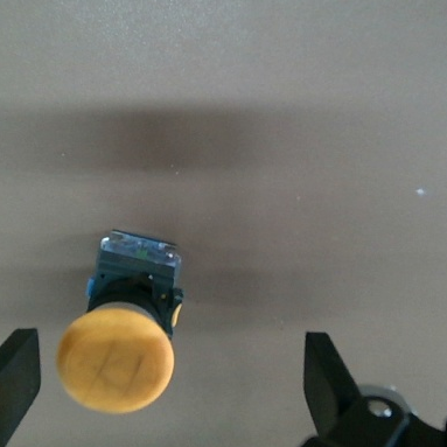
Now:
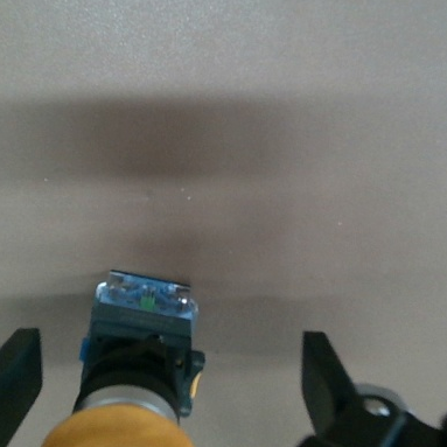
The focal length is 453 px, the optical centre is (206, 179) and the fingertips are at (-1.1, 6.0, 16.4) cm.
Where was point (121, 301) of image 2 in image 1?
[121, 251]
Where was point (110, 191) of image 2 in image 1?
[109, 174]
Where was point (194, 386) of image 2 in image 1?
[175, 317]
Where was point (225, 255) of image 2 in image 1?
[205, 221]
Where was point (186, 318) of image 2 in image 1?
[171, 265]
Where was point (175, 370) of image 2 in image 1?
[161, 302]
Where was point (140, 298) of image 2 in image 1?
[136, 250]
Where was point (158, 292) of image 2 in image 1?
[150, 247]
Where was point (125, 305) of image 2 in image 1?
[123, 253]
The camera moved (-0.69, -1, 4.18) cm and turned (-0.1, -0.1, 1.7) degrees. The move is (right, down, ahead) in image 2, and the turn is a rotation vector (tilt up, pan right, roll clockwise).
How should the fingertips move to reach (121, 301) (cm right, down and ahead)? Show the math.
Match in image 1: (121, 251)
Lens distortion: small
With the camera's turn undone = (121, 251) rotated by (0.1, 0.1, -1.7) degrees = (124, 253)
Parallax in y = 253 − 301 = -48 px
Pixels from centre = 253 − 179 = 74 px
Depth = (focal length × move down − pixels from centre × move ahead) / parallax = (453 × (-1) − 74 × 4.18) / (-48) = (-453 − 309.32) / (-48) = -762.32 / (-48) = 15.9 cm
Right of the camera = (x − centre x) × depth / focal length = (121 − 206) × 15.9 / 453 = -3.0 cm
Down from the camera = (y − centre y) × depth / focal length = (301 − 179) × 15.9 / 453 = 4.3 cm
Offset = (right, down, depth) − fingertips = (-3.0, 4.3, 15.9) − (-1.1, 6.0, 16.4) = (-1.9, -1.7, -0.5) cm
If I closed now, would that point be between the fingertips? maybe
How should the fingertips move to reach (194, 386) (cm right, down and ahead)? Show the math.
Match in image 1: (175, 317)
Lens distortion: small
With the camera's turn undone = (175, 317) rotated by (0.1, 0.1, -1.7) degrees = (180, 317)
Parallax in y = 317 − 386 = -69 px
Pixels from centre = 317 − 179 = 138 px
Depth = (focal length × move down − pixels from centre × move ahead) / parallax = (453 × (-1) − 138 × 4.18) / (-69) = (-453 − 576.84) / (-69) = -1029.84 / (-69) = 14.9 cm
Right of the camera = (x − centre x) × depth / focal length = (194 − 206) × 14.9 / 453 = -0.4 cm
Down from the camera = (y − centre y) × depth / focal length = (386 − 179) × 14.9 / 453 = 6.8 cm
Offset = (right, down, depth) − fingertips = (-0.4, 6.8, 14.9) − (-1.1, 6.0, 16.4) = (0.7, 0.8, -1.5) cm
If I closed now, would that point be between the fingertips? yes
